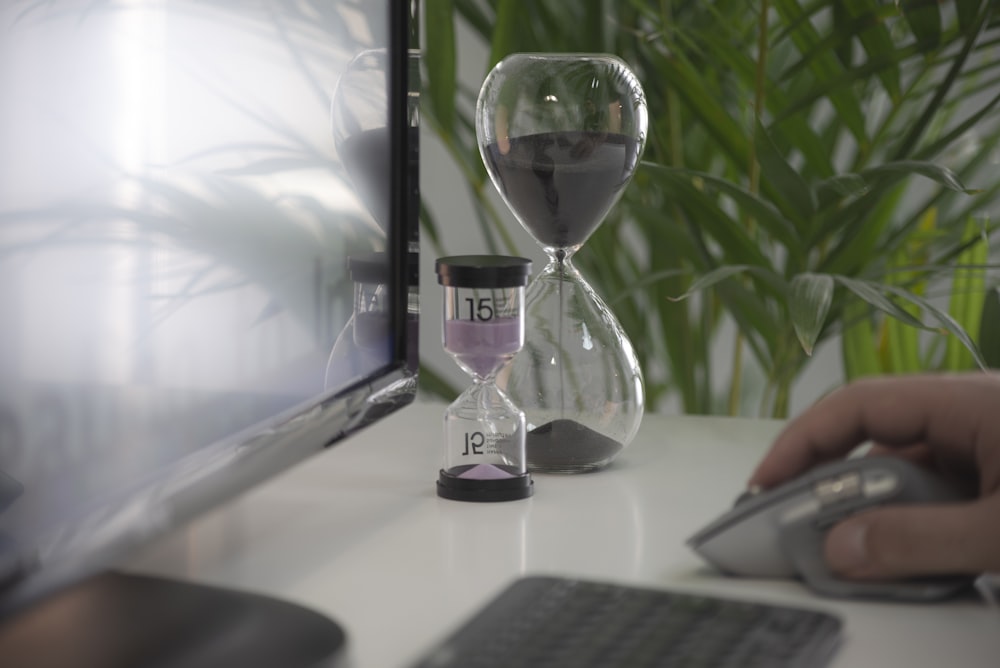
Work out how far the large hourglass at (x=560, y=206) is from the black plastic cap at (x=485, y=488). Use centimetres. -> 13.6 cm
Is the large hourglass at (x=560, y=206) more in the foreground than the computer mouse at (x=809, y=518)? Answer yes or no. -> No
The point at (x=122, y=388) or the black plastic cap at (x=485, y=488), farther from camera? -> The black plastic cap at (x=485, y=488)
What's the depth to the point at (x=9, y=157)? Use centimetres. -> 58.9 cm
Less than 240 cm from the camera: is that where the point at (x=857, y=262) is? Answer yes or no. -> Yes
